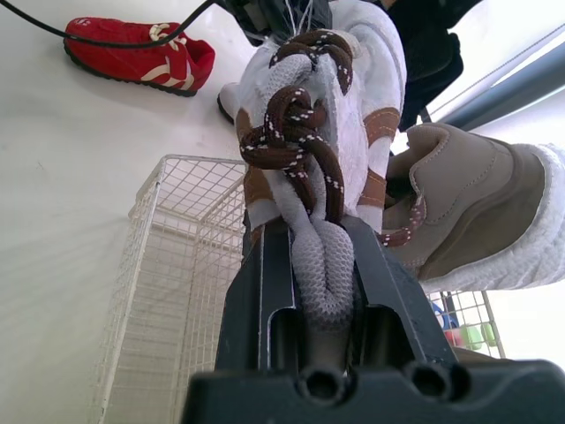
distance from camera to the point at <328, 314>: 6 cm
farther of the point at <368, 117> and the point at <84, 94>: the point at <84, 94>
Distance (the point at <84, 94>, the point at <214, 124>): 16 cm
